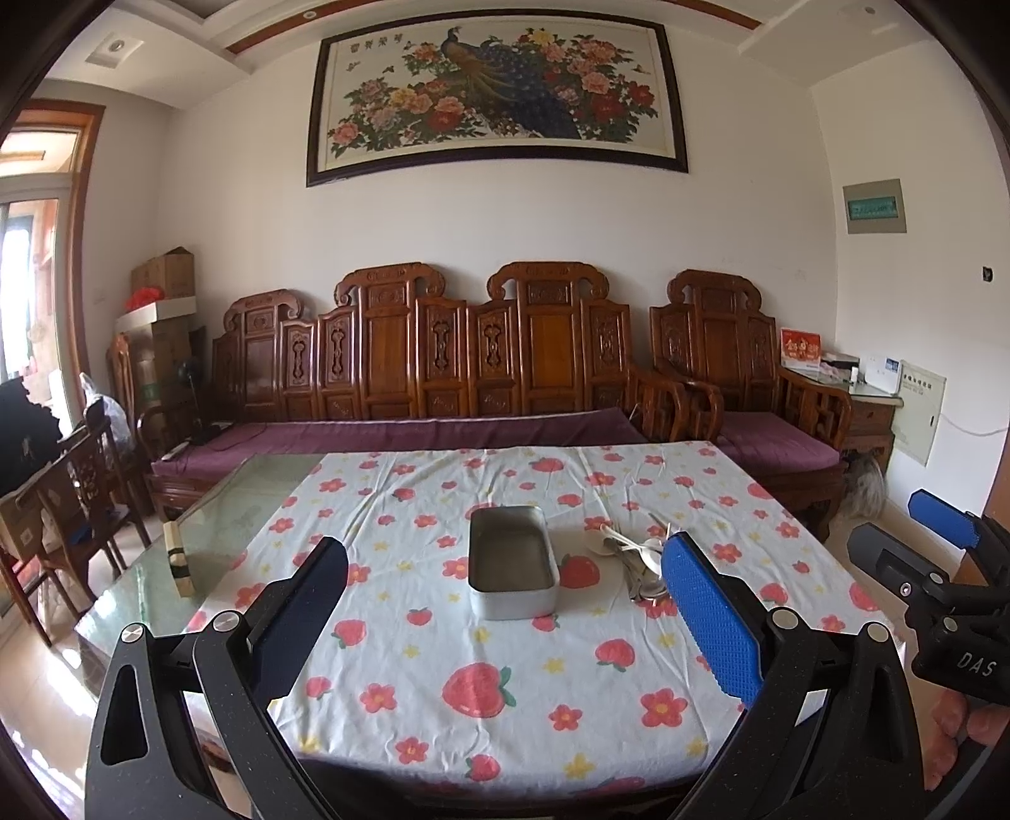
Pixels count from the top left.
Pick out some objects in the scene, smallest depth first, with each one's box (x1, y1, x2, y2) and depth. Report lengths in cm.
strawberry print tablecloth: [190, 442, 888, 798], 37.5 cm
white plastic spoon: [600, 525, 662, 578], 55.2 cm
purple seat cushion: [716, 412, 840, 476], 116.7 cm
purple seat cushion: [152, 407, 646, 481], 119.7 cm
carved wooden armchair: [650, 270, 852, 540], 130.0 cm
black fan: [177, 356, 221, 446], 136.9 cm
carved wooden armchair: [467, 262, 689, 441], 159.8 cm
carved wooden sofa: [138, 262, 691, 515], 162.8 cm

